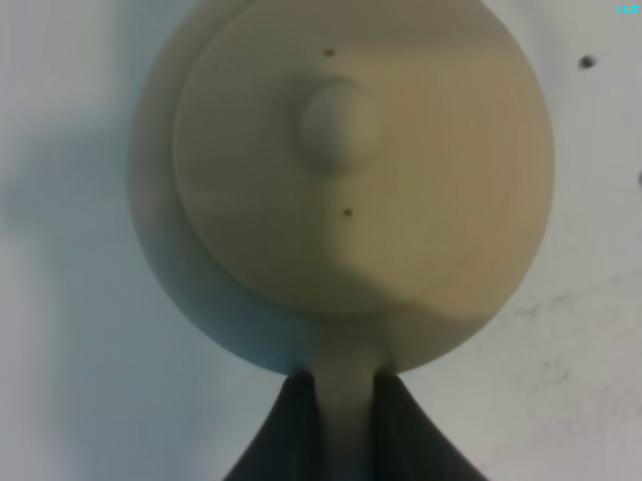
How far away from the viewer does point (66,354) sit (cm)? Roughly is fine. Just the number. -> 23
